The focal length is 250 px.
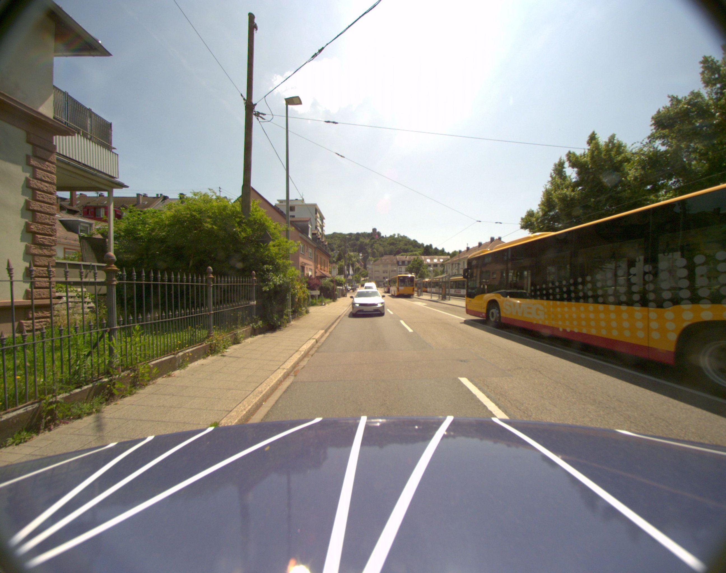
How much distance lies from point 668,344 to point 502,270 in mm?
6371

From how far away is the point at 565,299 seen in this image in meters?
6.22

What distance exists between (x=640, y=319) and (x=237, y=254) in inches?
365

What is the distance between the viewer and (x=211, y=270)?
7.96 meters

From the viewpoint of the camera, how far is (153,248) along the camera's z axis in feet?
26.8

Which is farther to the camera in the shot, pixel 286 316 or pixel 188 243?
pixel 286 316

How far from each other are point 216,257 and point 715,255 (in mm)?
11862

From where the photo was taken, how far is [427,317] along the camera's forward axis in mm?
13677

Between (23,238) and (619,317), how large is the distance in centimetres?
1176

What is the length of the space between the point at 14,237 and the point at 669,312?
465 inches

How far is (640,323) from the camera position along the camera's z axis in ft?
13.8

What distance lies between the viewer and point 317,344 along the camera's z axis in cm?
749

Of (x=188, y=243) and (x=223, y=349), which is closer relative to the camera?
(x=223, y=349)

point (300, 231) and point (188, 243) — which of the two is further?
point (300, 231)

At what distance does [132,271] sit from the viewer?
8755mm

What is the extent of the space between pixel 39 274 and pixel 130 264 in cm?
354

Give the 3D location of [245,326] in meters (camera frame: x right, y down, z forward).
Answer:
(-3.34, 1.05, 7.14)

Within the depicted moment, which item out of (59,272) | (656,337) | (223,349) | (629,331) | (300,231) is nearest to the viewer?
(656,337)

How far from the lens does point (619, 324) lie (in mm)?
4552

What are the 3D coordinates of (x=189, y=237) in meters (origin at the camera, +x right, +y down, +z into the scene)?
(-5.28, -1.56, 7.69)

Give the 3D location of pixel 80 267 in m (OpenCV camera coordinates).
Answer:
(-8.13, -0.63, 7.30)

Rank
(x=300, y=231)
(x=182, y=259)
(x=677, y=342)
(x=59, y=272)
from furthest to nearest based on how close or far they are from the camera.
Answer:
1. (x=300, y=231)
2. (x=182, y=259)
3. (x=59, y=272)
4. (x=677, y=342)

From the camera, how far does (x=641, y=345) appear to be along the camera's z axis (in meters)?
4.19
